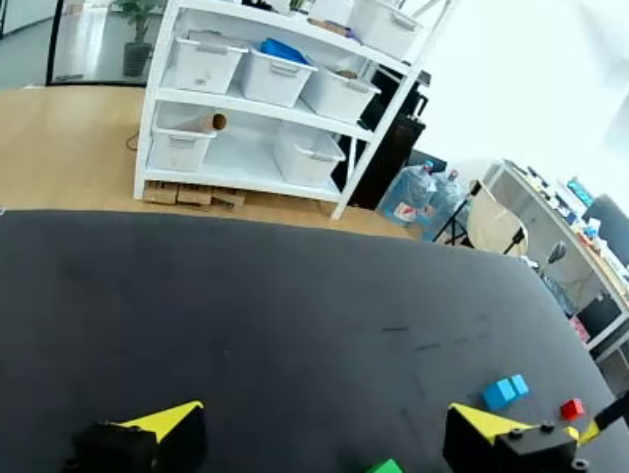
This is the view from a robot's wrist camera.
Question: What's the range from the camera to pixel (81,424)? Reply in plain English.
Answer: The depth is 0.18 meters.

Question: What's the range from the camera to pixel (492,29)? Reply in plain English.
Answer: The depth is 1.96 meters.

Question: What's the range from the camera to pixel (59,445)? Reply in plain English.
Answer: The depth is 0.16 meters.

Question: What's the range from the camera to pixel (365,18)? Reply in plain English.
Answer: The depth is 1.26 meters.

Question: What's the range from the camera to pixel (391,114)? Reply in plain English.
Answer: The depth is 1.61 meters.

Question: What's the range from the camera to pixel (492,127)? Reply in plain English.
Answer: The depth is 2.54 meters.

